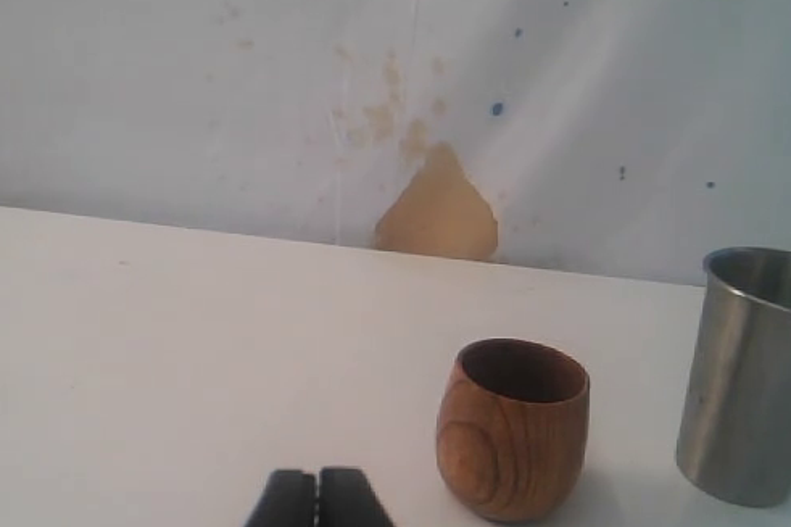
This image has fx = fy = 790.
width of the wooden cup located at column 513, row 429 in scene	0.060 meters.
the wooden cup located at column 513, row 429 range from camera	0.307 meters.
